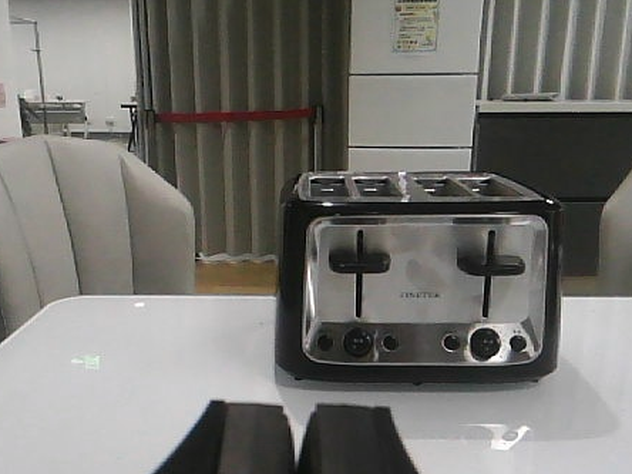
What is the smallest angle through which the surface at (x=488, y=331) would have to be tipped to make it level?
69°.
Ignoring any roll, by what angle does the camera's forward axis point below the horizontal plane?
12°.
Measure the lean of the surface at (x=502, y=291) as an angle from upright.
4°.
